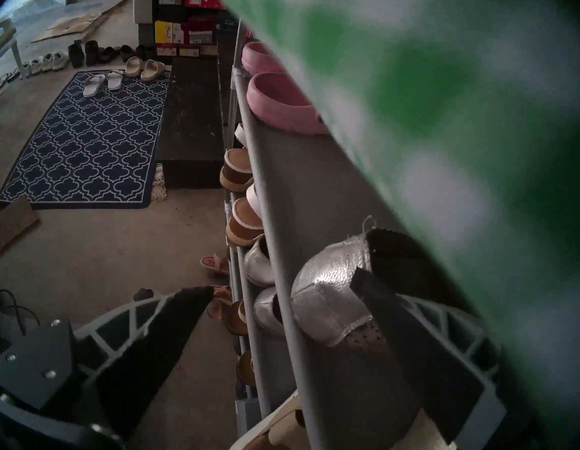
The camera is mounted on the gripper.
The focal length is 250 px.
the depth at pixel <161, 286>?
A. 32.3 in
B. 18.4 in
A
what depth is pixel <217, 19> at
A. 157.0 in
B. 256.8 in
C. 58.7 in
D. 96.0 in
C
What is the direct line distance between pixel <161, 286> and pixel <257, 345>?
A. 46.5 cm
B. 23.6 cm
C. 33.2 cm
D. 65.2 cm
D
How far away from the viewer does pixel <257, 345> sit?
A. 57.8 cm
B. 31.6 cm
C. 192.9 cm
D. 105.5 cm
B
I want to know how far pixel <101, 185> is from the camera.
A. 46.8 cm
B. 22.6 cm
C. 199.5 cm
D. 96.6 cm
D
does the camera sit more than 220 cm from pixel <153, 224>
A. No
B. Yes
A
